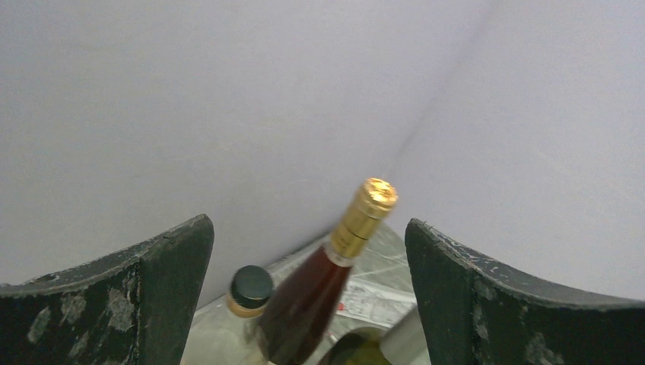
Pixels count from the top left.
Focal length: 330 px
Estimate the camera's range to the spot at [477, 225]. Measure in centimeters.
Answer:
about 63.3 centimeters
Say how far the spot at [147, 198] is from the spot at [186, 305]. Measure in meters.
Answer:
about 0.168 meters
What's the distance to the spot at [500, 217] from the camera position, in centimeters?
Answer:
about 60.4 centimeters
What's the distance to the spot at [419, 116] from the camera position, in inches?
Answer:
about 24.9 inches
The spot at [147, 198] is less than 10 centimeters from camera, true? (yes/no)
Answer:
no
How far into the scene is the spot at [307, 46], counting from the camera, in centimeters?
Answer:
about 27.7 centimeters
